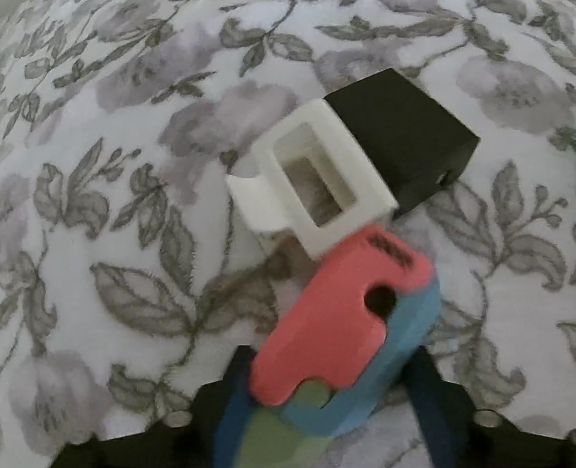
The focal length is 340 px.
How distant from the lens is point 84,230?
15.0 cm

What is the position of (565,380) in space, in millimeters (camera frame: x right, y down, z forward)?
(117, 61, 100)

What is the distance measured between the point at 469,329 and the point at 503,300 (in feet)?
0.07

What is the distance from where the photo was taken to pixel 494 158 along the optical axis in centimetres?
13.7

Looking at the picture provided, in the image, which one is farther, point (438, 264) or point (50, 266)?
point (50, 266)

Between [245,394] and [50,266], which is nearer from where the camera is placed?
[245,394]

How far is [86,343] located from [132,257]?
0.151 ft

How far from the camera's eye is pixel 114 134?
0.17m

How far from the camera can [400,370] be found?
10.1 cm

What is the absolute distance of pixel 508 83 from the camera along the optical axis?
150 millimetres

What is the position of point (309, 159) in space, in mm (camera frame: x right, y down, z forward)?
(7, -27, 121)

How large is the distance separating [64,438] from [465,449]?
169 millimetres

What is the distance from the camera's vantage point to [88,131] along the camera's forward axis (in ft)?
0.56

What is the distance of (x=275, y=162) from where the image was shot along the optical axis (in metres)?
0.12

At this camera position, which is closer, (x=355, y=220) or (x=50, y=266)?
(x=355, y=220)

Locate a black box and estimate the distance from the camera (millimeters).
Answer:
[402,129], 115 millimeters

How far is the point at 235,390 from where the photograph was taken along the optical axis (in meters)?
0.09

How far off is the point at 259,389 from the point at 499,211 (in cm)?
12.1
